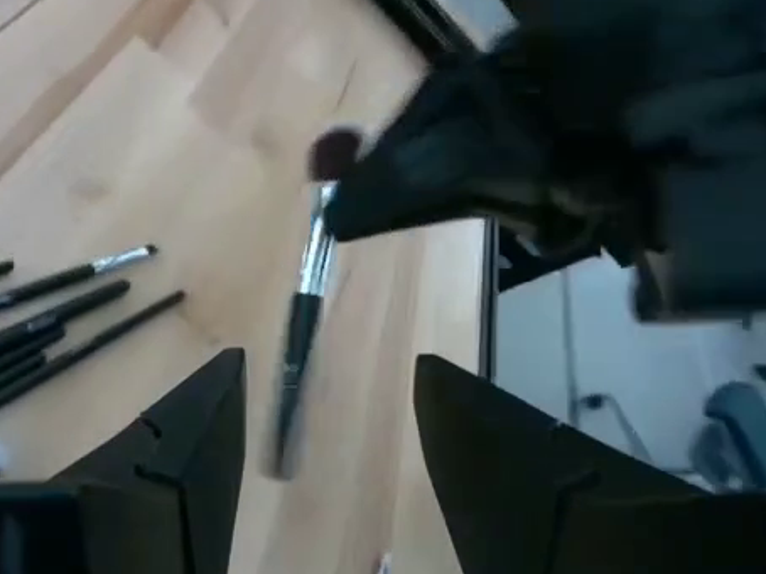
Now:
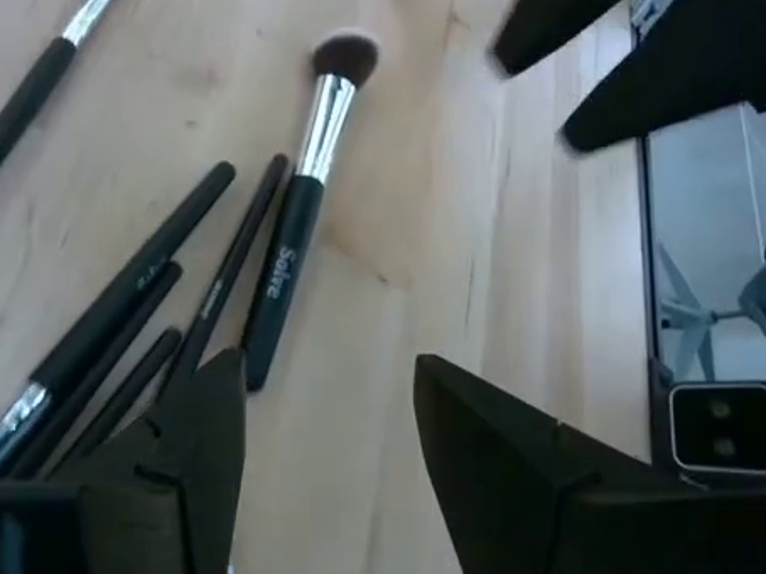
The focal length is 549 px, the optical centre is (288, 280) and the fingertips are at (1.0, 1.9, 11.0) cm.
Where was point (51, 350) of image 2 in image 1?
out of view
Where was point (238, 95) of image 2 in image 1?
[118, 205]
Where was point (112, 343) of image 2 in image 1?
out of view
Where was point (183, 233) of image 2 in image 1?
[74, 310]
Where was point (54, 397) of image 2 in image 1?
out of view
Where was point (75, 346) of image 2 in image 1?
out of view
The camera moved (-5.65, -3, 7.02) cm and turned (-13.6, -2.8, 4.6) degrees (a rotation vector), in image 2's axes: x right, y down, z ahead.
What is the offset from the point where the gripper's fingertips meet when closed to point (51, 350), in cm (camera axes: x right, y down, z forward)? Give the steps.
Same point in image 1: out of view, so can't triangulate
Depth ≈ 12.7 cm
Right of the camera = (x - centre x) * depth / focal length = (51 - 288) * 12.7 / 549 = -5.5 cm
Down from the camera = (y - centre y) * depth / focal length = (350 - 280) * 12.7 / 549 = 1.6 cm
Offset = (right, down, depth) - fingertips = (-5.5, 1.6, 12.7) - (1.0, 1.9, 11.0) = (-6.5, -0.3, 1.7) cm
Would the fingertips close on that exact spot? no
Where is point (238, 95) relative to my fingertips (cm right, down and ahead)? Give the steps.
Same point in image 1: (118, 205)
Lens distortion: small
With the camera's turn undone = (118, 205) rotated by (13.6, 2.8, -4.6) degrees = (127, 81)
Parallax in x = 127 - 238 = -111 px
Pixels from centre = 127 - 288 = -161 px
Depth = (focal length * move right - pixels from centre * move ahead) / parallax = (549 * (-5.65) - (-161) * 7.02) / (-111) = (-3101.85 - (-1130.22)) / (-111) = -1971.63 / (-111) = 17.8 cm
Right of the camera = (x - centre x) * depth / focal length = (238 - 288) * 17.8 / 549 = -1.6 cm
Down from the camera = (y - centre y) * depth / focal length = (95 - 280) * 17.8 / 549 = -6.0 cm
Offset = (right, down, depth) - fingertips = (-1.6, -6.0, 17.8) - (1.0, 1.9, 11.0) = (-2.6, -7.9, 6.8) cm
Would the fingertips close on that exact spot? no
